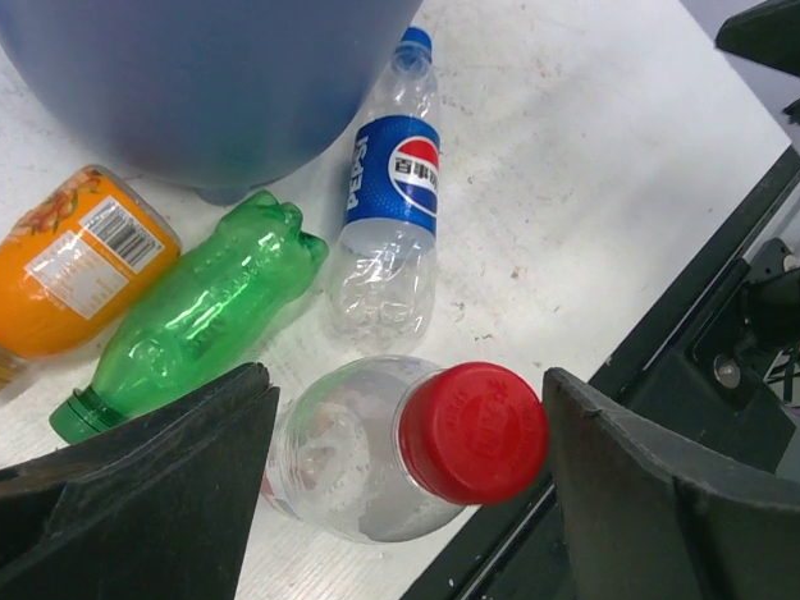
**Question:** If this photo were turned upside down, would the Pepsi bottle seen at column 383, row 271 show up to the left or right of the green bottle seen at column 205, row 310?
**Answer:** Left.

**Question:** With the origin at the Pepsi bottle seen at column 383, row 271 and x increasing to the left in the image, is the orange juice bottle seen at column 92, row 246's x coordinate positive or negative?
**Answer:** Positive.

